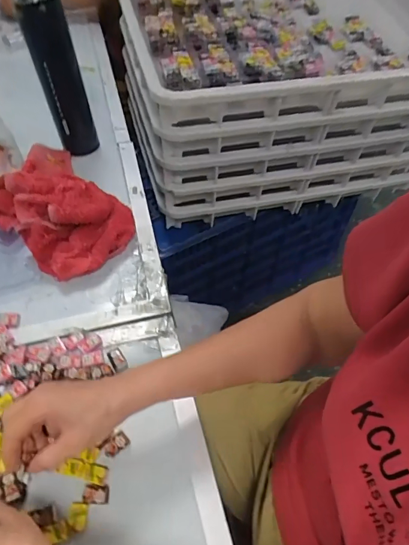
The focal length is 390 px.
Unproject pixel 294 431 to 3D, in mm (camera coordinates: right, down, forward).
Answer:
(100, 177, 425)

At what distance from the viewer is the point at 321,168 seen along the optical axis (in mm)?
859

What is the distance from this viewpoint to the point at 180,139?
0.720 m

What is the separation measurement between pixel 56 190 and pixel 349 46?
2.229 feet

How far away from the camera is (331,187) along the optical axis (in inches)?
35.96

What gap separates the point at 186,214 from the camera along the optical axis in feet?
2.788

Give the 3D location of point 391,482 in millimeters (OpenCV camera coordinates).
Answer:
(114, 129, 233)

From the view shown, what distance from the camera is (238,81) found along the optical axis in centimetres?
69.6

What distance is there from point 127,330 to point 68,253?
5.17 inches

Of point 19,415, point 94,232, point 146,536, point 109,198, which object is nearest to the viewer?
point 19,415

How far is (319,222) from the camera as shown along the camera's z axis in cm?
116.6

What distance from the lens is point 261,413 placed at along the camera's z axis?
50.5cm

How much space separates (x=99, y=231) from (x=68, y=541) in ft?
1.215

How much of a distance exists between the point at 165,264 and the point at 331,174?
40.3cm

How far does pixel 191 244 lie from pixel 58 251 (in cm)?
40.0

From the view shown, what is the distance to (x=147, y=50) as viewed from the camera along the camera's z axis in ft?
2.398

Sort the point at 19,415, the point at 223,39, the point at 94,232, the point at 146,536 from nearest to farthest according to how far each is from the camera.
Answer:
the point at 19,415 < the point at 146,536 < the point at 94,232 < the point at 223,39

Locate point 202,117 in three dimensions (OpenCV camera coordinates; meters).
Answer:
(-0.006, -0.256, 0.697)

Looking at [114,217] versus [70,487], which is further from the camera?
[114,217]

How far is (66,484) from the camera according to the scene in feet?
1.237

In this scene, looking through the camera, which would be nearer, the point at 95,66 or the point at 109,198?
the point at 109,198

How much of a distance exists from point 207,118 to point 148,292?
34.1 cm

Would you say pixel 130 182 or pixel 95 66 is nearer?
pixel 130 182
